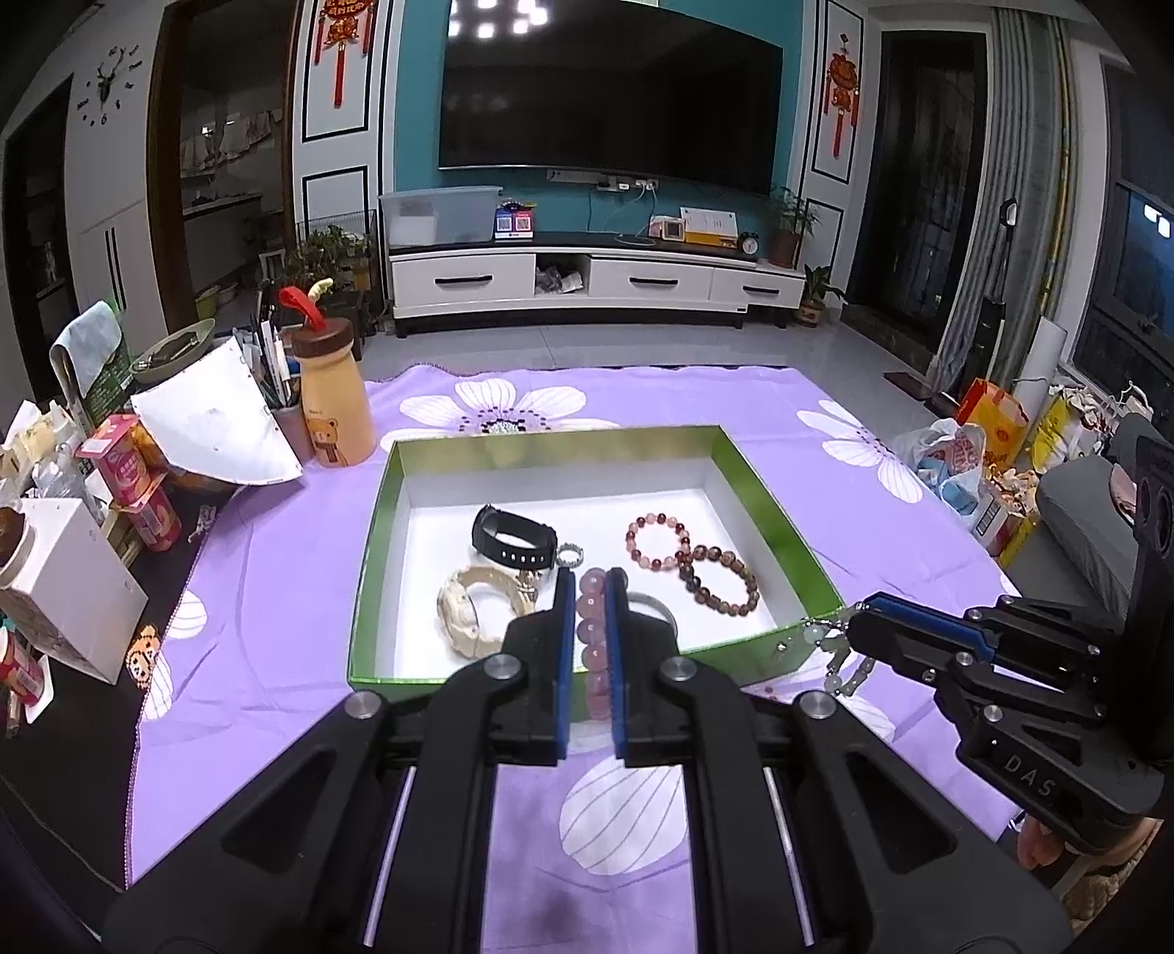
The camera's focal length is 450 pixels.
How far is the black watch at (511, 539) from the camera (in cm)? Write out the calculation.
Physical size ≈ 6.4 cm
Endpoints: (472, 526), (554, 555)
Size in pixels = √((554 - 472)² + (555 - 526)²) = 87 px
Distance = focal length · physical size / size in pixels = 450 · 6.4 / 87 = 33.1 cm
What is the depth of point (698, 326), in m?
2.160
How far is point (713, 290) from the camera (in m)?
2.021
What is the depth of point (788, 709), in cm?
7.0
